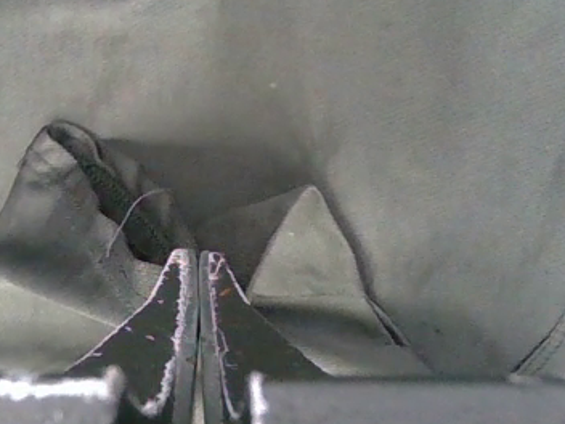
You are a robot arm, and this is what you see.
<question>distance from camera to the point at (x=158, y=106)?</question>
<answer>Roughly 9.3 inches.</answer>
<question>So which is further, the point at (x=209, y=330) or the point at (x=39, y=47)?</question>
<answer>The point at (x=39, y=47).</answer>
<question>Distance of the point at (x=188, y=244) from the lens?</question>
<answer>Roughly 9.8 inches.</answer>
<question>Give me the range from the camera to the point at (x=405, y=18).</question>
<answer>Roughly 8.4 inches.</answer>
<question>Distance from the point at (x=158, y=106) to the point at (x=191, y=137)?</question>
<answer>Roughly 0.7 inches.</answer>
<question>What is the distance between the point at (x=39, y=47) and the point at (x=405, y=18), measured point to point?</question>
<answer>Roughly 5.4 inches.</answer>
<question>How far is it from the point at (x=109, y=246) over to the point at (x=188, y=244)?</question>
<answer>Roughly 1.2 inches.</answer>
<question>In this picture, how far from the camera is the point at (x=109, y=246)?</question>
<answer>Roughly 9.6 inches.</answer>
